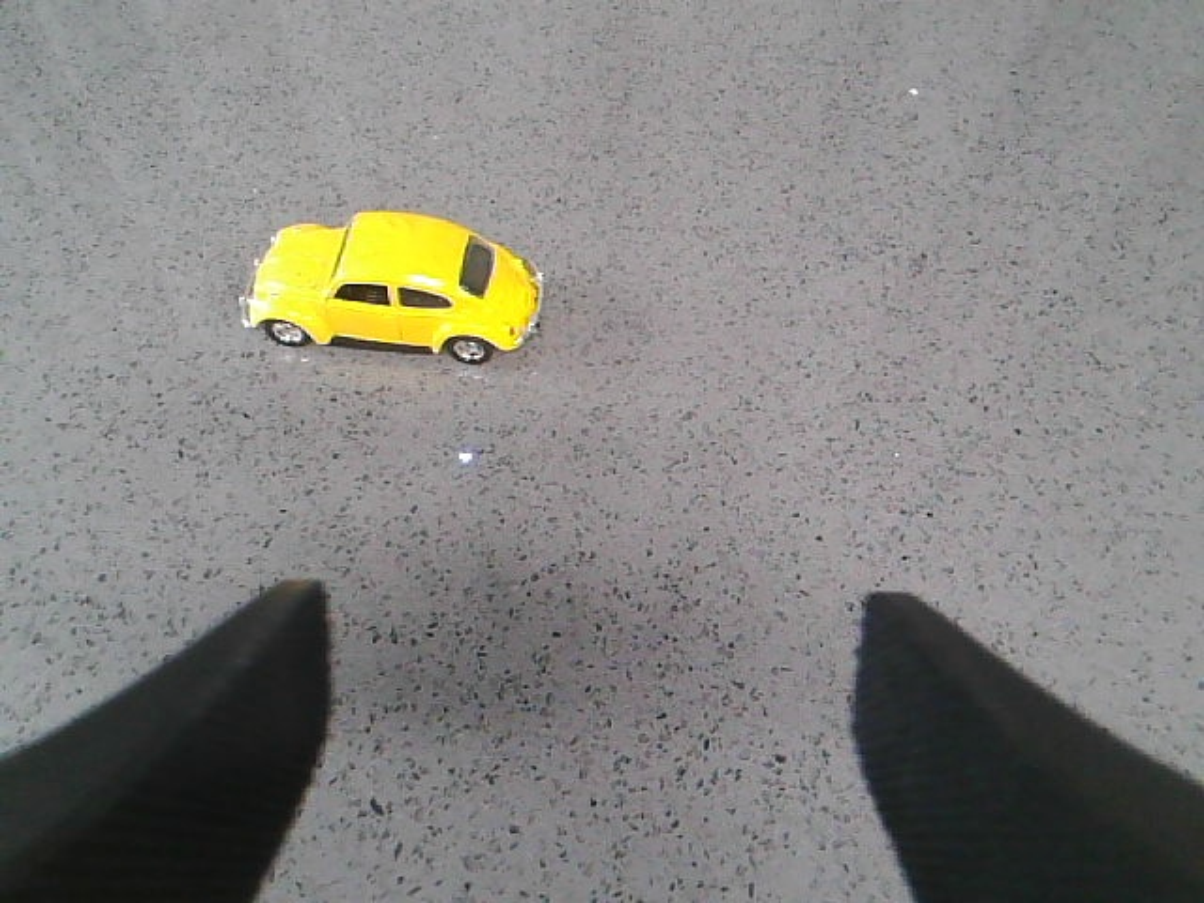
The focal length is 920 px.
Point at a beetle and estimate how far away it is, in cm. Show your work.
Pixel: (392, 286)
Endpoints: (254, 269), (540, 298)
Apparent span = sqrt((540 - 254)^2 + (298 - 269)^2) = 287 px
True span: about 10.6 cm
Depth = focal length * true span / apparent span = 920 * 10.6 / 287 = 34.0 cm
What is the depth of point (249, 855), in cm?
9.5
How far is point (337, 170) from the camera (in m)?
0.403
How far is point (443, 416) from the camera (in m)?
0.338
